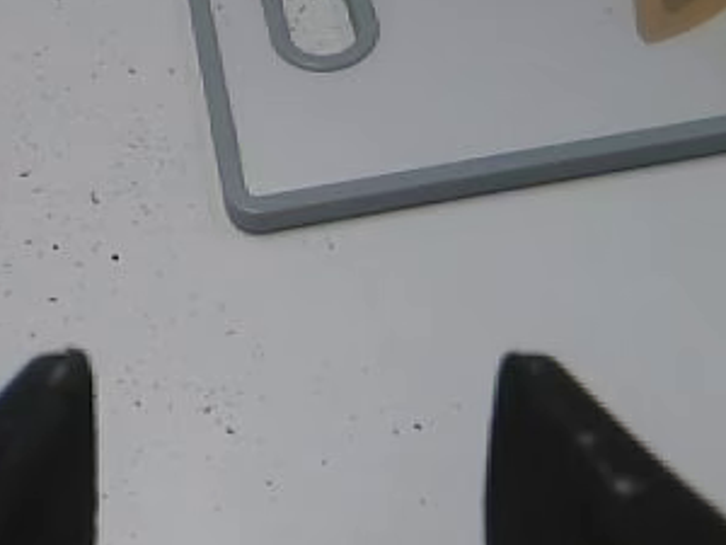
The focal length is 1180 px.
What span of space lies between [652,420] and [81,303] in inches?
6.87

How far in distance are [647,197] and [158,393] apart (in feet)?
0.553

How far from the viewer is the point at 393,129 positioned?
402 mm

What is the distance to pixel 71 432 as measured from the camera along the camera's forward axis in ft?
0.352

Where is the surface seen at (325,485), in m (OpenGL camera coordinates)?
(-0.011, -0.059, -0.344)

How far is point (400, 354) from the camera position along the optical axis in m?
0.365

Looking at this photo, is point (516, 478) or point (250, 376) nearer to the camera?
point (516, 478)

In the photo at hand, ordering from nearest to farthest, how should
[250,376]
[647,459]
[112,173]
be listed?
[647,459]
[250,376]
[112,173]

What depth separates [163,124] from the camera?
0.409 meters

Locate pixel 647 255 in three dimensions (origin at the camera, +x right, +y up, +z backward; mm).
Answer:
(89, 6, -383)

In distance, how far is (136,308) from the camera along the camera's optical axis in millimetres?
373

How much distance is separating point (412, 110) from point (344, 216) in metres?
0.047

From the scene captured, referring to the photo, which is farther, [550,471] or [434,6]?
[434,6]

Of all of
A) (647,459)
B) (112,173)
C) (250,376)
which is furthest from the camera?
(112,173)

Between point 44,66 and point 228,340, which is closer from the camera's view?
point 228,340

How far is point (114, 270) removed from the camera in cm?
38.0

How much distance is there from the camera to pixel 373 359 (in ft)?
1.194

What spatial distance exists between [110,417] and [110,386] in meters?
0.010

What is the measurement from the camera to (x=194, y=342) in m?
0.367

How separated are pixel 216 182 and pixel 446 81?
0.289 feet

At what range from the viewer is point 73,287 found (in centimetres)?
37.7

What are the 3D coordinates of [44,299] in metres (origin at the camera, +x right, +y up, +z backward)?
(-0.101, -0.009, -0.374)

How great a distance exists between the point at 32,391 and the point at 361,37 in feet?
1.088
